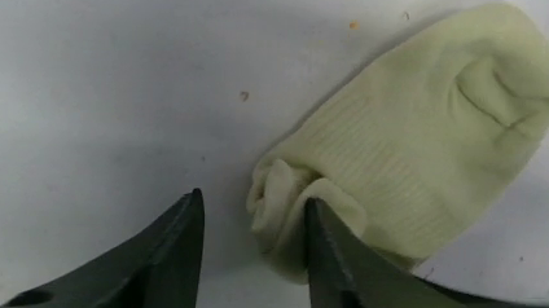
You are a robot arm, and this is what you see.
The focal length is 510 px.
What's the physical length of the cream sock in centimetres? Don't use digits.
Twelve centimetres.

